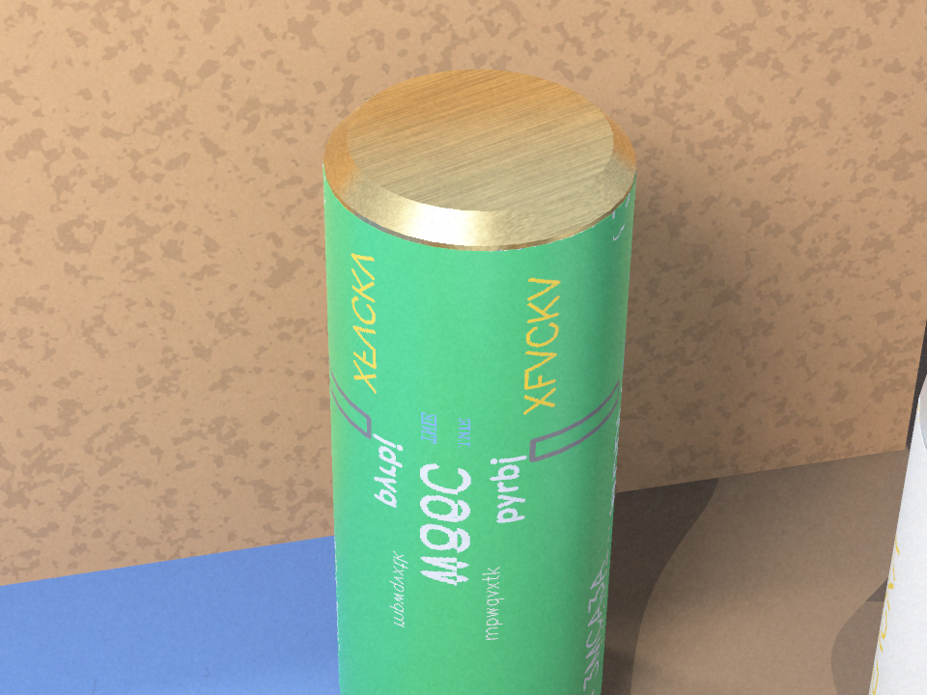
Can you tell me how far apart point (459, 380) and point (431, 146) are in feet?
0.13

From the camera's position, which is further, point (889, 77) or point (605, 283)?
point (889, 77)

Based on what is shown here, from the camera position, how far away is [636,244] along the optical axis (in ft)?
1.55

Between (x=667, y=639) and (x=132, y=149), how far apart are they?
15.2cm

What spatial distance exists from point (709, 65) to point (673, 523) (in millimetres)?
111

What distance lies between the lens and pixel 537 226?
1.198ft

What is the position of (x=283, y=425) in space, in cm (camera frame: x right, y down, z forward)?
(-3.8, 1.6, 48.0)

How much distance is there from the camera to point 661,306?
0.48 m

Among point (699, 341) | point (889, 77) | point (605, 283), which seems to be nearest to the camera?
point (605, 283)

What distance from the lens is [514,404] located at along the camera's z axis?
0.38m

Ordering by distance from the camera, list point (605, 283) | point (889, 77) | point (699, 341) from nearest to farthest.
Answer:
1. point (605, 283)
2. point (889, 77)
3. point (699, 341)

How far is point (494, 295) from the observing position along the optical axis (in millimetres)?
370

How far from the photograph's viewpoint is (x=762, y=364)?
1.645 feet

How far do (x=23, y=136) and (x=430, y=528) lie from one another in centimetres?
10.7

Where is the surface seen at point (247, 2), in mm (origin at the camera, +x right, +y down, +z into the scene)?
(-40, -64, 418)

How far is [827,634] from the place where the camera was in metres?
0.48

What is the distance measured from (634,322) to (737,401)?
0.04m

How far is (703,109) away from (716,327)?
5.7cm

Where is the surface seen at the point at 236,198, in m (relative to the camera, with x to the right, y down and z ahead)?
(-0.044, -0.029, 0.443)

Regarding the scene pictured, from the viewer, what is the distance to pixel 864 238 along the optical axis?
0.49 meters

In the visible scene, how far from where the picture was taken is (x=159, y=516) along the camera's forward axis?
487mm

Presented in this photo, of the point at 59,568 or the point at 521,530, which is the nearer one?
the point at 521,530

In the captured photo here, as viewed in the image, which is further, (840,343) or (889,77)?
(840,343)
